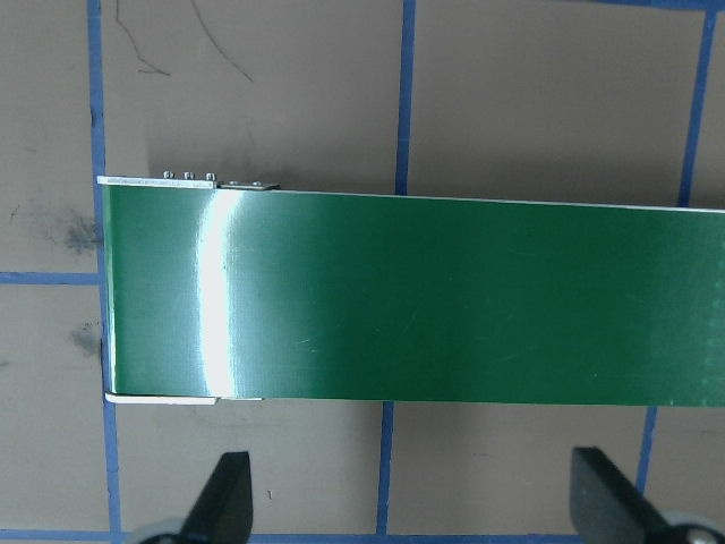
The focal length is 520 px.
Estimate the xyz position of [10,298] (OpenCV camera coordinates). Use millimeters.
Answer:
(-296, 23, 433)

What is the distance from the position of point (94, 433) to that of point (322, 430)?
19.8cm

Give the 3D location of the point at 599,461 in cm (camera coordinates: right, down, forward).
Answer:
(5.9, 4.9, 13.3)

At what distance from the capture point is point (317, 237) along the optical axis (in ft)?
1.209

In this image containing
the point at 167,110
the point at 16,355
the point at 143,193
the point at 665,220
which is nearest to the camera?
the point at 143,193

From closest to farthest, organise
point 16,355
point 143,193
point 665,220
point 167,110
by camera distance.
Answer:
point 143,193
point 665,220
point 167,110
point 16,355

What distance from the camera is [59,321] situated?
0.438 metres

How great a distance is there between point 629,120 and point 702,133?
0.213ft

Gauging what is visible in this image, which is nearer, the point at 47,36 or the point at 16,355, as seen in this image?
the point at 47,36

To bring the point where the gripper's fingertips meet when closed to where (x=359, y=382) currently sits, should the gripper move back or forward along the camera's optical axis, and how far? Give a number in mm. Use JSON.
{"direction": "forward", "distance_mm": 223}

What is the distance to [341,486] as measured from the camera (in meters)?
0.475

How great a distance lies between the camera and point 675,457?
486 mm

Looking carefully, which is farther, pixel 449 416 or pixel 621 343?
pixel 449 416

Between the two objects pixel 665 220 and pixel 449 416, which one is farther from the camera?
pixel 449 416

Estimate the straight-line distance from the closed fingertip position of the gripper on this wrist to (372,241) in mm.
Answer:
225

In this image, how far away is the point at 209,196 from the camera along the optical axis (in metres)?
0.359

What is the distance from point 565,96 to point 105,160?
37.4 cm

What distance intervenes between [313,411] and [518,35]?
35.7 cm

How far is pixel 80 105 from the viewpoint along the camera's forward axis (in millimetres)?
410

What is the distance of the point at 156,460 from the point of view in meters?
0.463

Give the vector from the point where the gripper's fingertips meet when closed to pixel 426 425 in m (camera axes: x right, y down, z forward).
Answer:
(0.041, 0.080, 0.308)

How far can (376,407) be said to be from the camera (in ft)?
1.520

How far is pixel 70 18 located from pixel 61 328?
24.6cm

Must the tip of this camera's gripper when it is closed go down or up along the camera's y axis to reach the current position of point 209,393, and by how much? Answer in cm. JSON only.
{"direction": "down", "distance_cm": 3.0}

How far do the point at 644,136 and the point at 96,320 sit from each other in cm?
48.2

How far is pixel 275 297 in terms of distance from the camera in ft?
1.225

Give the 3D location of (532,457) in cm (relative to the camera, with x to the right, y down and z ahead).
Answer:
(15.1, 17.0, 47.9)
